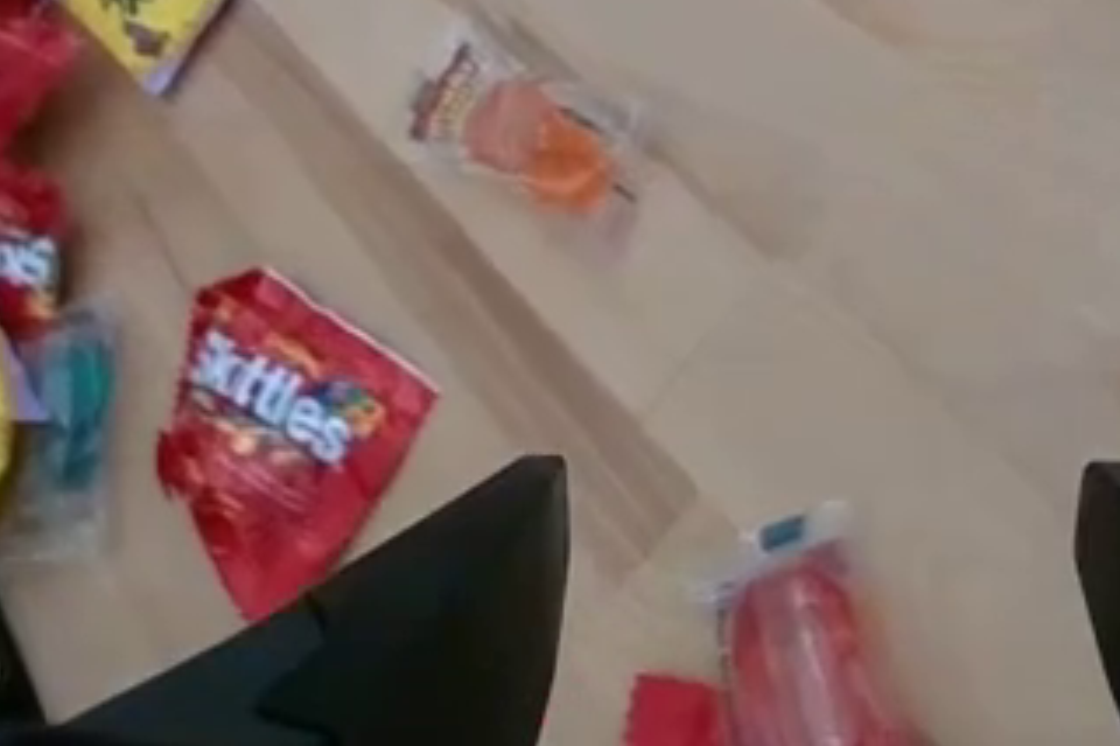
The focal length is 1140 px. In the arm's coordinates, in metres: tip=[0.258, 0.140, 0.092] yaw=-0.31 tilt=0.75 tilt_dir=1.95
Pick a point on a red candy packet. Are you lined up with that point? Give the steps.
Red candy packet: pixel (302, 401)
Going straight down, the gripper lands at: (1081, 506)
Gap right in the picture ≈ -0.181 m
Gap up in the picture ≈ 0.026 m
Picture right, in the arm's axes = (cos(yaw), sin(yaw)) = (cos(-0.31), sin(-0.31)) = (0.952, -0.305)
Picture up, in the arm's axes = (-sin(yaw), cos(yaw)) = (0.305, 0.952)
Move = gap right * picture right + gap up * picture up = -0.181 * (0.952, -0.305) + 0.026 * (0.305, 0.952) = (-0.164, 0.080) m
Target = tip + move = (0.258, 0.140) + (-0.164, 0.080) = (0.094, 0.220) m
Distance to move = sqrt((-0.164)^2 + 0.080^2) = 0.182 m
Lined up (within 0.02 m)? 0.182 >= 0.02, so no
